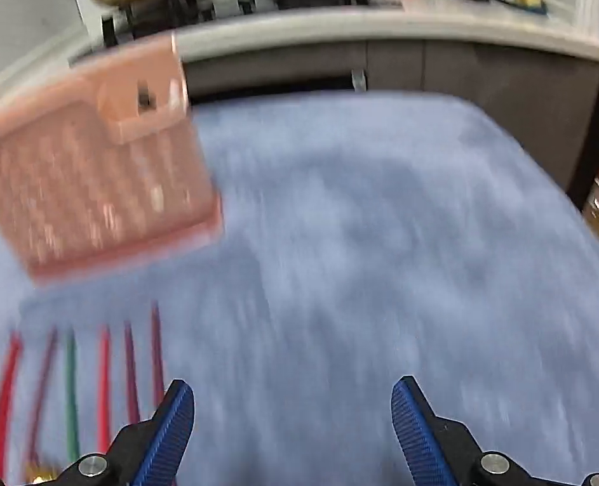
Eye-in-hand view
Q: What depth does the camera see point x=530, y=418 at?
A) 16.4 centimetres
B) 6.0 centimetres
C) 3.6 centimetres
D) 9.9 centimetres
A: A) 16.4 centimetres
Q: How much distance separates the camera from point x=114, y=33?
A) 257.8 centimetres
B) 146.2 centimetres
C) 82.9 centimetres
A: C) 82.9 centimetres
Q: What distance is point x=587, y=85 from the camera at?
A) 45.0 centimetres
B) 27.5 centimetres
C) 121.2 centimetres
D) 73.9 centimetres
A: D) 73.9 centimetres
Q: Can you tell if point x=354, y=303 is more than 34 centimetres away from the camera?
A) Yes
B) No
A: B) No
